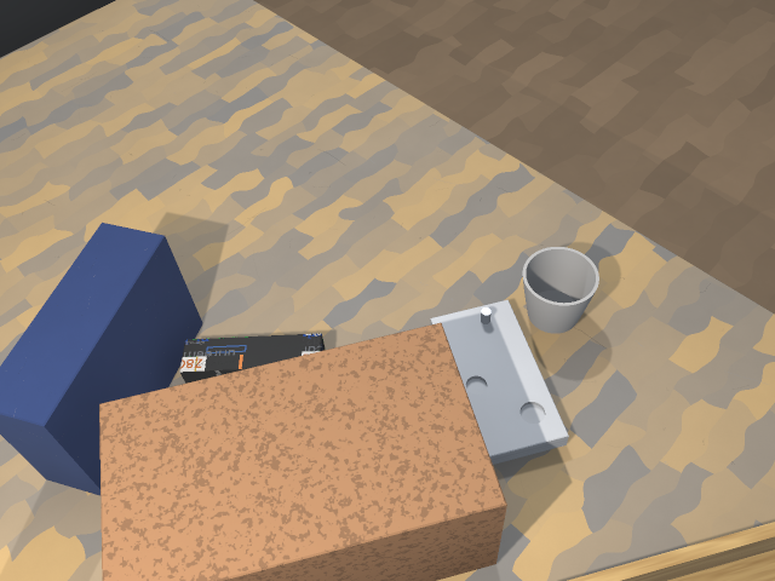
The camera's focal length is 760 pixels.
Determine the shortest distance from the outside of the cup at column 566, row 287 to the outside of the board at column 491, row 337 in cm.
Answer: 1.0
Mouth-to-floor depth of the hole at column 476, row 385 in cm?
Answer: 0.3
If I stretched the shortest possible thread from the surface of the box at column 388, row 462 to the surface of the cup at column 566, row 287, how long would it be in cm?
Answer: 8.0
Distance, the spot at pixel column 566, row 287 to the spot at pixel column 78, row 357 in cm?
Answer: 31.7
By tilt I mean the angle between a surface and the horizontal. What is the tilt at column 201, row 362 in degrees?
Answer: 0
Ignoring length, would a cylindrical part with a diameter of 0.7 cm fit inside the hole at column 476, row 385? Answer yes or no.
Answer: yes
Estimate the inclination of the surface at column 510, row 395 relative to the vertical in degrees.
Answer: 90
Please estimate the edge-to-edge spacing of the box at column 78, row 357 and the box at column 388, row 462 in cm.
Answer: 1.7
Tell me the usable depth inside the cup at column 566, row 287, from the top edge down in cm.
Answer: 3.8
